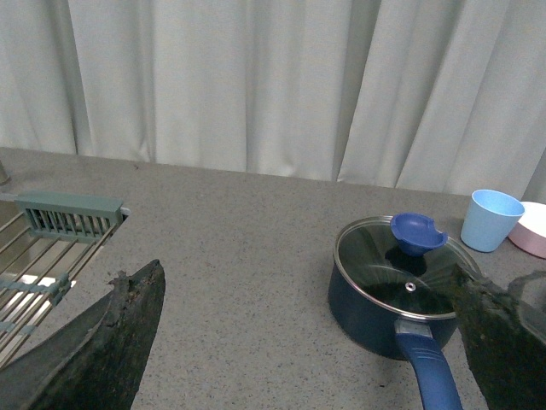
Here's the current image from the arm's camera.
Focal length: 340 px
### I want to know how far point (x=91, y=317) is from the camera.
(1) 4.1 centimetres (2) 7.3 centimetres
2

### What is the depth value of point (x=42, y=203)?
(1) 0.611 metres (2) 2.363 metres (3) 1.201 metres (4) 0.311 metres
1

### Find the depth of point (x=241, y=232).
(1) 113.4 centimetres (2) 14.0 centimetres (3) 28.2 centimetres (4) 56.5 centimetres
4

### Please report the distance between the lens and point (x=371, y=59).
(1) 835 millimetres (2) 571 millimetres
2

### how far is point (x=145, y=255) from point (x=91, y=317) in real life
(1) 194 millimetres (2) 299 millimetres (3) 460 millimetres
3

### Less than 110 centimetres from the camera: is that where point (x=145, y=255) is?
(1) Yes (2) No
1

